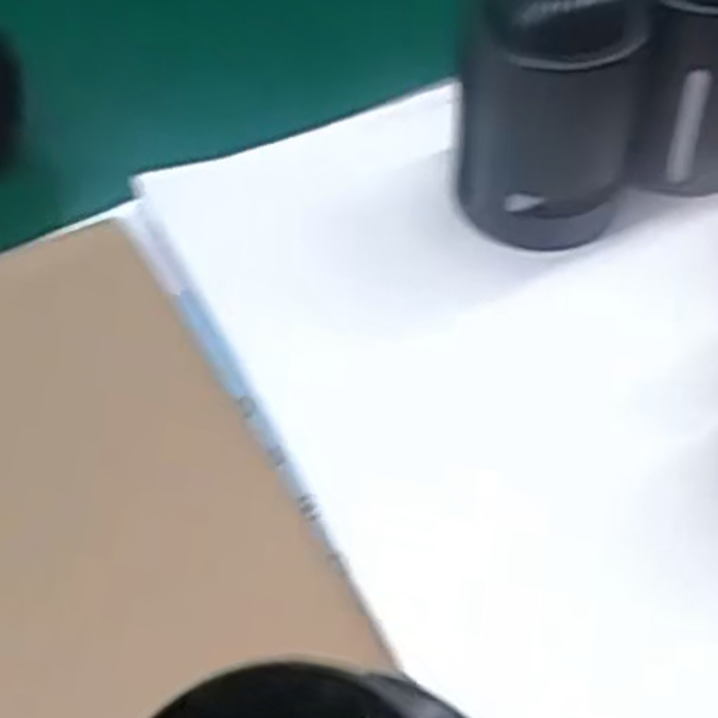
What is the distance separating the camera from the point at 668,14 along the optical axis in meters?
0.427

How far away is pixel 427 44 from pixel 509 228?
78.7 cm

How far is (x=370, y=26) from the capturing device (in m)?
1.176

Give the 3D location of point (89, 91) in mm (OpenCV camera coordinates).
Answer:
(-250, -250, 1061)

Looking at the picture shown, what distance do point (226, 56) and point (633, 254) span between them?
0.733m

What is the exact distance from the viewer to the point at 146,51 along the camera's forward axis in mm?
1067

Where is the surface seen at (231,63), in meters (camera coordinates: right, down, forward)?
(-0.125, -0.296, 1.122)

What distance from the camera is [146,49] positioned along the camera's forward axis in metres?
1.067

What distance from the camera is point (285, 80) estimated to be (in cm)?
117.9

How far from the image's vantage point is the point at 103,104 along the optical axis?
3.512ft

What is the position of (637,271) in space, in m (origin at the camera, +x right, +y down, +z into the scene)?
(0.124, -0.039, 0.464)

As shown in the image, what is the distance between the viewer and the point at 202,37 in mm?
1092

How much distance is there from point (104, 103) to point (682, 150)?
0.723 m

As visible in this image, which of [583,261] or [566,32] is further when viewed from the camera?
[583,261]

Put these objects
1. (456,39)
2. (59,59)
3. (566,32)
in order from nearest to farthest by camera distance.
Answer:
(566,32) → (59,59) → (456,39)

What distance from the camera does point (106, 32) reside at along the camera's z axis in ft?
3.399

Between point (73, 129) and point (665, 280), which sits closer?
point (665, 280)

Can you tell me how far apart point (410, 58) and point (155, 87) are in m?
0.296

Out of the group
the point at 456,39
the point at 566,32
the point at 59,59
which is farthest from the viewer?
the point at 456,39

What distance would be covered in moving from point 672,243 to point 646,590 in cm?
16.7

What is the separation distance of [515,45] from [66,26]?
70.2cm

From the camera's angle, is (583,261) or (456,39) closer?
(583,261)

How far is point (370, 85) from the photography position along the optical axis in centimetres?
122.0
